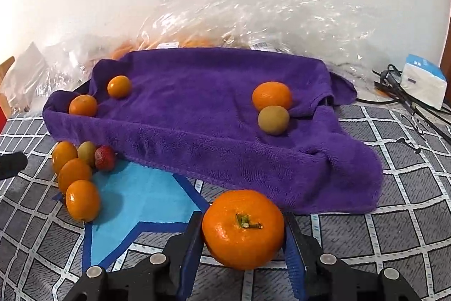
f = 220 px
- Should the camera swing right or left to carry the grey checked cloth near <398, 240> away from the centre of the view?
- left
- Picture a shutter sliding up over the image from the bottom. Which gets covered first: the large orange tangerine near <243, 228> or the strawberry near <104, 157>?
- the large orange tangerine
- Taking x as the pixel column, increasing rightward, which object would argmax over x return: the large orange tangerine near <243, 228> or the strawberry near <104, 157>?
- the large orange tangerine
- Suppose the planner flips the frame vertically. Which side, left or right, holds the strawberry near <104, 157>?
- left
